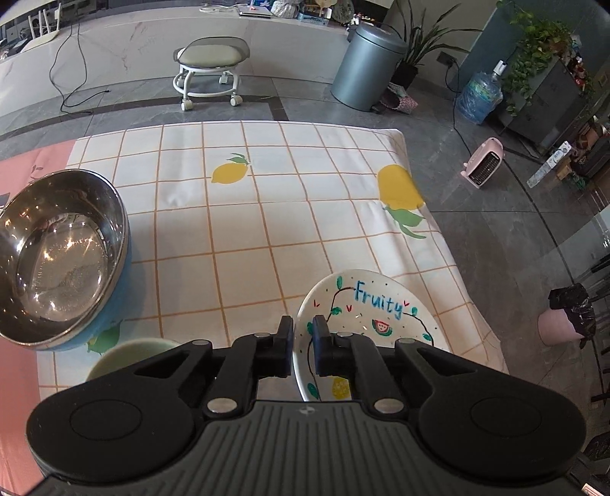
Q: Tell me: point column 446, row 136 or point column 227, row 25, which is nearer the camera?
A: Point column 227, row 25
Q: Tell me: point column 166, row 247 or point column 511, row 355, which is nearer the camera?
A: Point column 166, row 247
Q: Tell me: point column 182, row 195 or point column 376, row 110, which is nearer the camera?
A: Point column 182, row 195
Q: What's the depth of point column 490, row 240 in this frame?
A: 101.4 centimetres
